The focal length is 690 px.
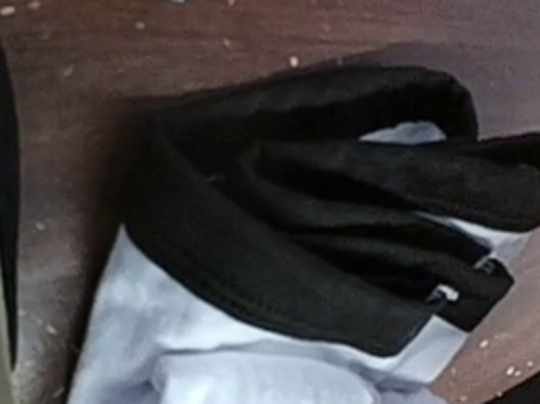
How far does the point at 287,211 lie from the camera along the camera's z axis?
0.465ft

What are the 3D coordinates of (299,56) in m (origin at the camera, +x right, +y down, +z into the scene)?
(0.007, -0.034, 0.159)

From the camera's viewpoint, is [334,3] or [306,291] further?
[334,3]

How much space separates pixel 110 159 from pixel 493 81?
13.4 centimetres

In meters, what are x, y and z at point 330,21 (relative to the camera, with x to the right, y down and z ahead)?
(0.015, -0.044, 0.164)

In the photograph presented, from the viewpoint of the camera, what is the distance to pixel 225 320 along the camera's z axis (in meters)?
0.137

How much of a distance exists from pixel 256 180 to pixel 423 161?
42 millimetres

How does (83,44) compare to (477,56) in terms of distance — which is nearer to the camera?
(83,44)

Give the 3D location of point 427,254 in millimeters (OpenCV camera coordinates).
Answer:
(37, 12, 162)

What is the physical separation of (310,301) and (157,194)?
39 millimetres

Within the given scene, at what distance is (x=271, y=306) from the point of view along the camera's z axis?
0.453 feet

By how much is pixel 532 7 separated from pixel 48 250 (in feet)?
0.587

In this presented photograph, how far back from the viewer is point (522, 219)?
0.174 m

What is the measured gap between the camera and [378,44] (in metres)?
0.176

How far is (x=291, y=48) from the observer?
157 mm

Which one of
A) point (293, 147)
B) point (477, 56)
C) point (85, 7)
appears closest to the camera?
point (85, 7)

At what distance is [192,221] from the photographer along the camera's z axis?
12.7cm

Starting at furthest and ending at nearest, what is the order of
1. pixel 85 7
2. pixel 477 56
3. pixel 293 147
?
pixel 477 56, pixel 293 147, pixel 85 7

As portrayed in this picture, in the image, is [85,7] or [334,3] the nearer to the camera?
[85,7]

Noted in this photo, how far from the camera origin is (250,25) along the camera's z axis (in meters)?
0.149

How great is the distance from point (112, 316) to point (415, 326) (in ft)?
0.237

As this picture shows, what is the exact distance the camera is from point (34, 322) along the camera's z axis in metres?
0.129

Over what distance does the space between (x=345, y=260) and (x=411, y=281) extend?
0.020m
